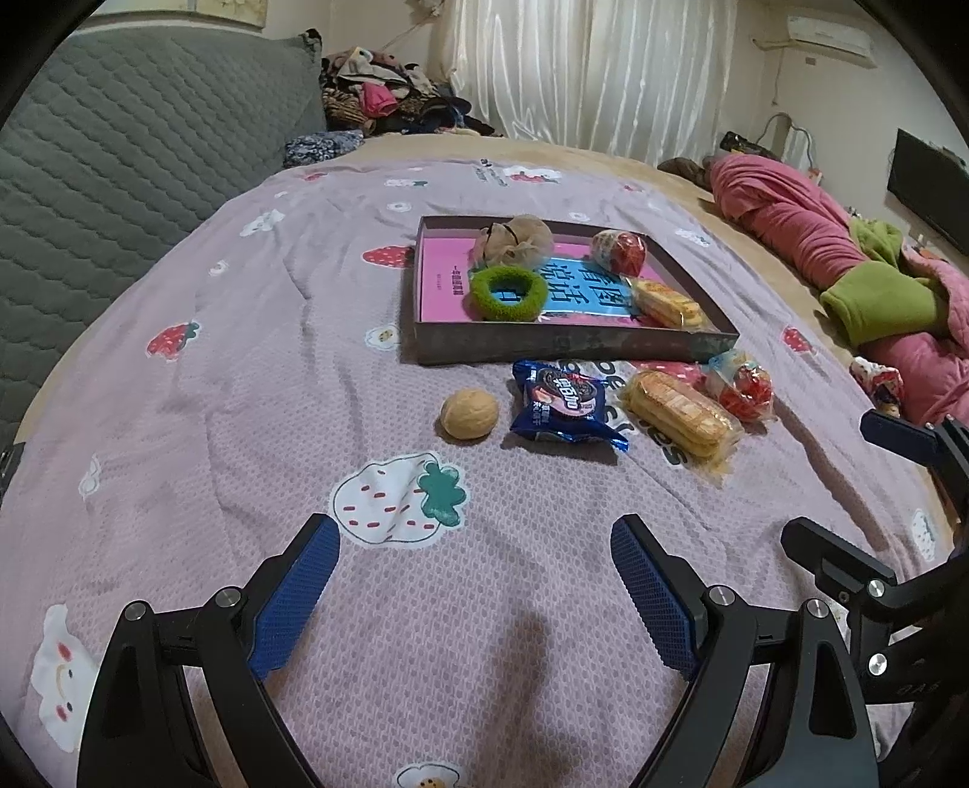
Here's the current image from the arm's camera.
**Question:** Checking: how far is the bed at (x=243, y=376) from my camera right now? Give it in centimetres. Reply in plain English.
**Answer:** The bed at (x=243, y=376) lies at roughly 23.8 cm from the camera.

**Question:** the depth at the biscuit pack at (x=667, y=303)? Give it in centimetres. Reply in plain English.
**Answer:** The biscuit pack at (x=667, y=303) appears at a camera distance of 30.2 cm.

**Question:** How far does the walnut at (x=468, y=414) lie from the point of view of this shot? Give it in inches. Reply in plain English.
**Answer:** The walnut at (x=468, y=414) lies at roughly 8.5 in from the camera.

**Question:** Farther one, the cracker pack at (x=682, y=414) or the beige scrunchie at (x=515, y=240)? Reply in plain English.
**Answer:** Of the cracker pack at (x=682, y=414) and the beige scrunchie at (x=515, y=240), the one sitting further away is the beige scrunchie.

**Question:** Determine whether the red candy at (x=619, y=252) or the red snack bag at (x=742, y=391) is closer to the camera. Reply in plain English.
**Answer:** Of the red candy at (x=619, y=252) and the red snack bag at (x=742, y=391), nearest the camera position is the red snack bag.

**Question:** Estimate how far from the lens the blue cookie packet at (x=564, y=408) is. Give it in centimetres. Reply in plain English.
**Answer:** Along the camera's viewing axis, the blue cookie packet at (x=564, y=408) is 21.8 cm out.

